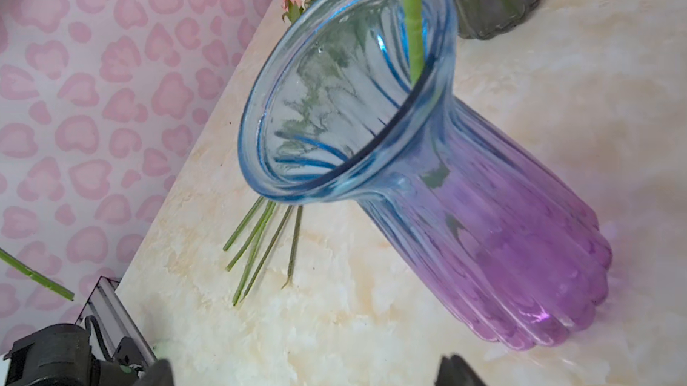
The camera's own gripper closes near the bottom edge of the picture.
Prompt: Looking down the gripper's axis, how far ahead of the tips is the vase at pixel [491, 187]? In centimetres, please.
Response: 8.9 cm

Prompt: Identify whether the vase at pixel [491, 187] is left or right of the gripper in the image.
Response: right

